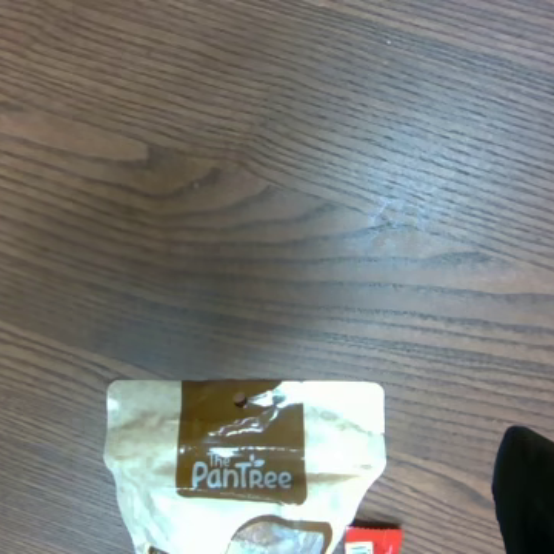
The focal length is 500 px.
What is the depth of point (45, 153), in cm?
27.4
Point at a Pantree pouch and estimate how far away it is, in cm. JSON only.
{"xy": [245, 459], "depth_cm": 27.1}
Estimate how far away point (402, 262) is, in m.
0.265
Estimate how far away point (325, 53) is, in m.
0.251
